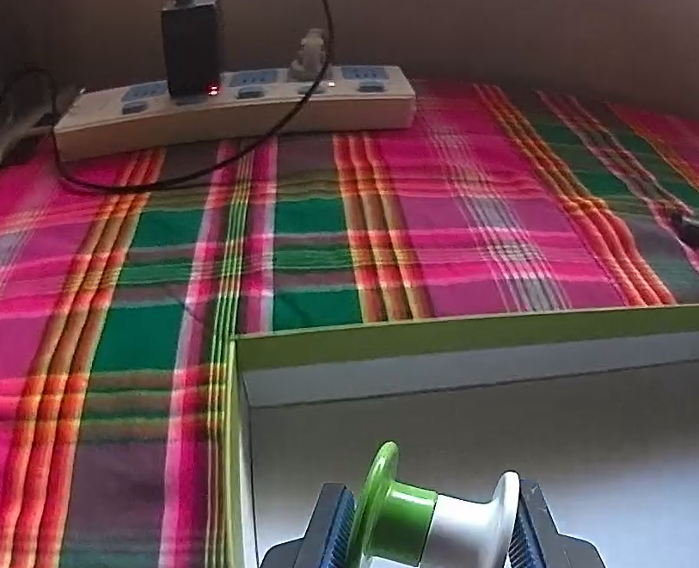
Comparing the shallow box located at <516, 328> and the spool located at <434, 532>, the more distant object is the shallow box.
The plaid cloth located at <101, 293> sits twenty-three centimetres from the camera.
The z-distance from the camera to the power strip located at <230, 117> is thirty-four centimetres.
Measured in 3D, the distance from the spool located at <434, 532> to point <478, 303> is fourteen centimetres.
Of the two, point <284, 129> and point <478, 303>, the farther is point <284, 129>.
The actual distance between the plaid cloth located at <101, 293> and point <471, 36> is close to forty centimetres.
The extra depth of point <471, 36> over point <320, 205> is eighteen centimetres.
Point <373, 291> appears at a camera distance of twenty-three centimetres.
